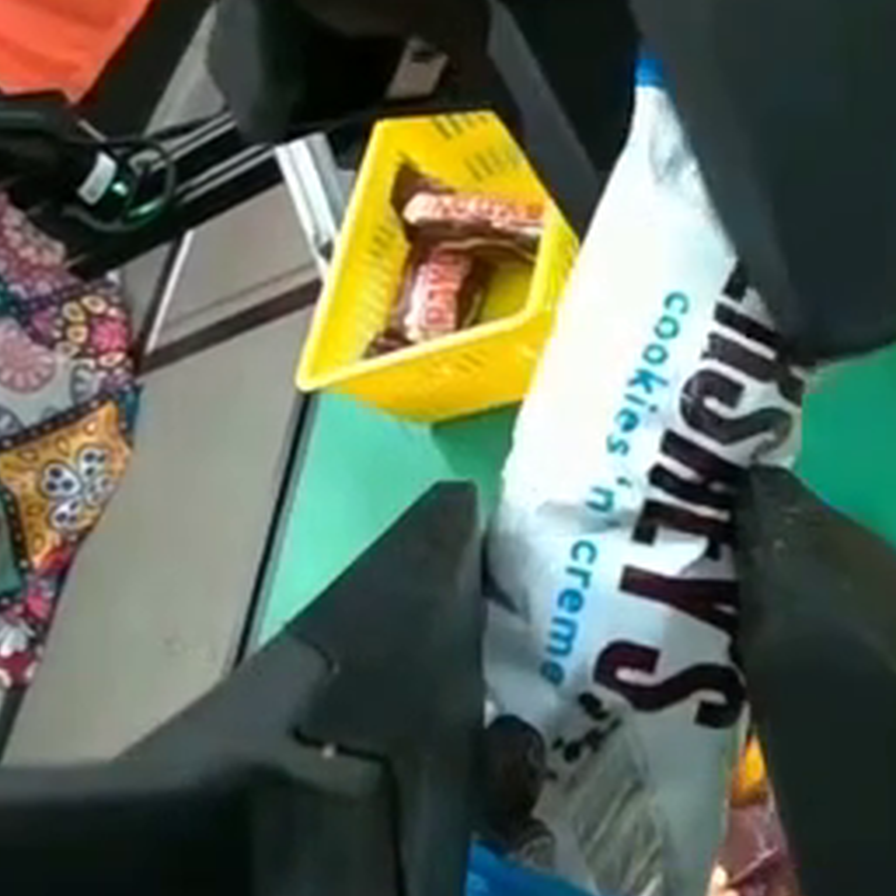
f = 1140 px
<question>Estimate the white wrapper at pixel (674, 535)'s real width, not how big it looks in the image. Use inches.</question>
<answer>About 0.8 inches</answer>
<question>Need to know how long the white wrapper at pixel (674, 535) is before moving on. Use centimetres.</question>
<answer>About 6.2 centimetres</answer>
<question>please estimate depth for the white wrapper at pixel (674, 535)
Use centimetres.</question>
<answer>About 9.8 centimetres</answer>
